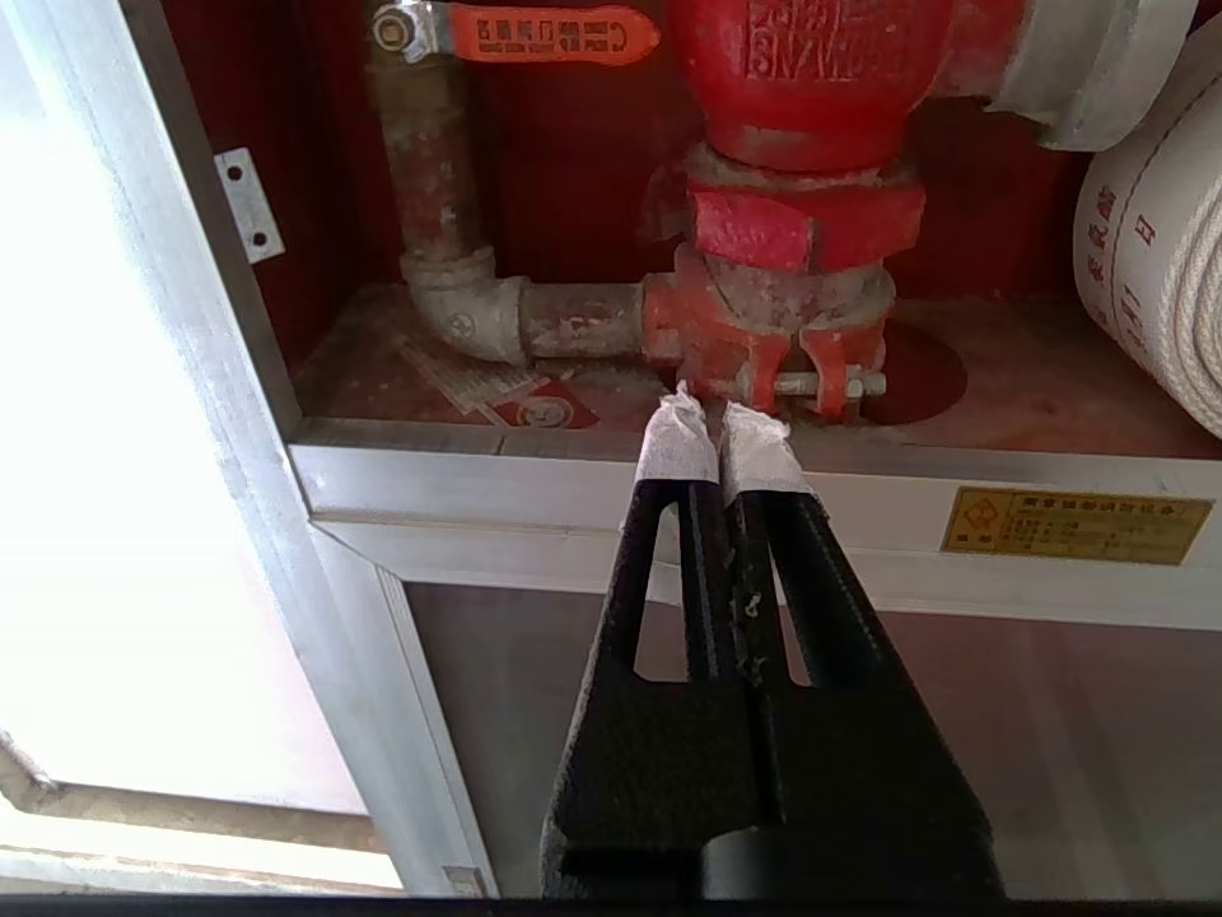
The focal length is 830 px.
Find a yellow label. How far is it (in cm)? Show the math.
Pixel: (1074, 525)
Edges: (950, 518), (1197, 532)
Apparent size = sqrt((1197 - 950)**2 + (532 - 518)**2) = 247 px
Real size ~ 9.3 cm
Depth = focal length * real size / apparent size = 830 * 9.3 / 247 = 31.3 cm
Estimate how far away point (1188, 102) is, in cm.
29.2
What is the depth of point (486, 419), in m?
0.369
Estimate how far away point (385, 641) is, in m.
0.418
